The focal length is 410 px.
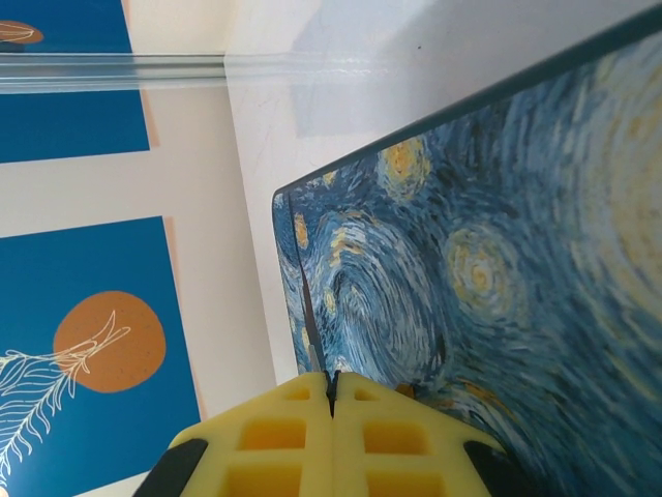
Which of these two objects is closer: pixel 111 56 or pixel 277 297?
pixel 277 297

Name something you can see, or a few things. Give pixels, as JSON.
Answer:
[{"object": "key", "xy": [310, 316]}]

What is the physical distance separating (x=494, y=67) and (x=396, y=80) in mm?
67

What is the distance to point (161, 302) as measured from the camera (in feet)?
2.18

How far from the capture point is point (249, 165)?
0.56 meters

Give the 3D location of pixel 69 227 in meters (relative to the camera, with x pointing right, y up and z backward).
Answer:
(-0.397, 0.032, -0.617)

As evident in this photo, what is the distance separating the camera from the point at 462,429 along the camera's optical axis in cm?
6.6

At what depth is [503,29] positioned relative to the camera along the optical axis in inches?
5.44

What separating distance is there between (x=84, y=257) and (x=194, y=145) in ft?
0.81

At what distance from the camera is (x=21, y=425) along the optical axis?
60.2cm

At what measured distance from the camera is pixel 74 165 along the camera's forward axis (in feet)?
2.02

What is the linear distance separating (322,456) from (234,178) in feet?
2.21

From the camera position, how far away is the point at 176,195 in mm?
667

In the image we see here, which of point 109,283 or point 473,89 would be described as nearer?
point 473,89

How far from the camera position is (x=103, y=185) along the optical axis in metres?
0.63

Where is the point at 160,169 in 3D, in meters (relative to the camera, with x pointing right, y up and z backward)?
(-0.273, 0.129, -0.658)

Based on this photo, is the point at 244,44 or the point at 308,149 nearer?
the point at 308,149

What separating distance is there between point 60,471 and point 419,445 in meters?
0.77
